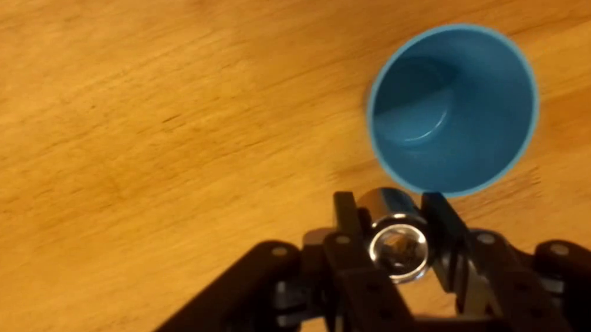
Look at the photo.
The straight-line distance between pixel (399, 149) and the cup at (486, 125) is 52 millimetres.
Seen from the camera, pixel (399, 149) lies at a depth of 257 millimetres.
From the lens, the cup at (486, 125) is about 226 millimetres away.
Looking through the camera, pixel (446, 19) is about 258 millimetres away.
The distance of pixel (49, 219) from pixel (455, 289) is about 263 millimetres.
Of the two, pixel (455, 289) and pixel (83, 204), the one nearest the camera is pixel (455, 289).
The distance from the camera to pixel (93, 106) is 273 millimetres.
